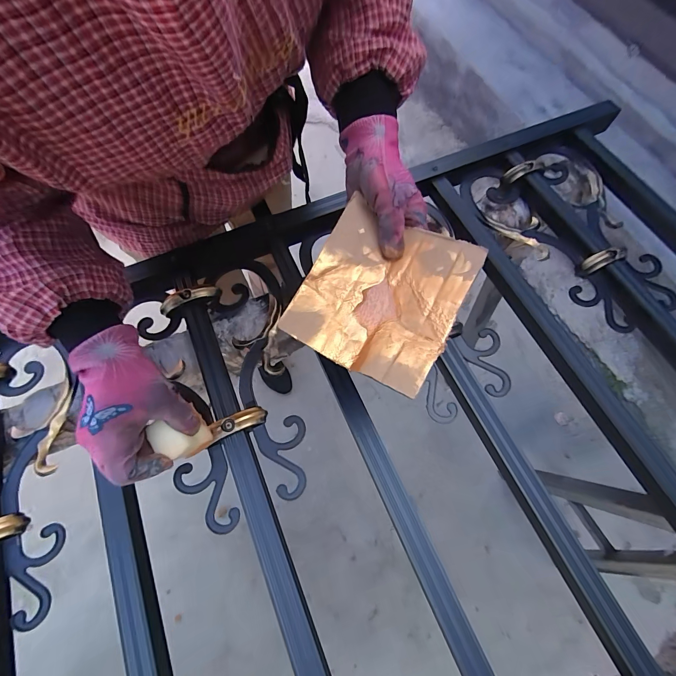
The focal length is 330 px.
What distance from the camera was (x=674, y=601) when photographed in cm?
94.4

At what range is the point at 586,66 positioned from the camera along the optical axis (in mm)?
1186

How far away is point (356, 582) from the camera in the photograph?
3.159ft

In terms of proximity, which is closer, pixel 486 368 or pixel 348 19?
pixel 348 19

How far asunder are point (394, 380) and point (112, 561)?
32.8 cm

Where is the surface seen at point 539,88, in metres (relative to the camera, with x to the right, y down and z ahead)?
(0.750, -0.927, 1.229)

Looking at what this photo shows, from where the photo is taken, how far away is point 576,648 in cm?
82.6

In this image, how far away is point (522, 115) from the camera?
4.002 feet

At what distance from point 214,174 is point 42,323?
216 mm

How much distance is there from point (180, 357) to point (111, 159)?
24.7 cm

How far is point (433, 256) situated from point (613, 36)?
1.554 metres

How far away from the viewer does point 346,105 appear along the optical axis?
0.320 meters

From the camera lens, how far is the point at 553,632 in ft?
2.854

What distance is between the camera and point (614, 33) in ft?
3.786

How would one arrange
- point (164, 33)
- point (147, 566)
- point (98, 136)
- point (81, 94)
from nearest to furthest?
point (164, 33) → point (81, 94) → point (98, 136) → point (147, 566)

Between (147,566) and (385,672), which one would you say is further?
(385,672)

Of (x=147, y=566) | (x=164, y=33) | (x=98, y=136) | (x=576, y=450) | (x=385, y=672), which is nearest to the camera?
(x=164, y=33)

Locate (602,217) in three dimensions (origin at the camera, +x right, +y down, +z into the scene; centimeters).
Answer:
(38.9, -17.7, 48.6)

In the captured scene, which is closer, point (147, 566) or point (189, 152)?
point (189, 152)

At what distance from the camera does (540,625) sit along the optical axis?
2.929 feet

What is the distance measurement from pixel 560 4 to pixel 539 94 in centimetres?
40.1

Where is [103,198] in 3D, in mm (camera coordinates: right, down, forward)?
(-272, -162, 384)
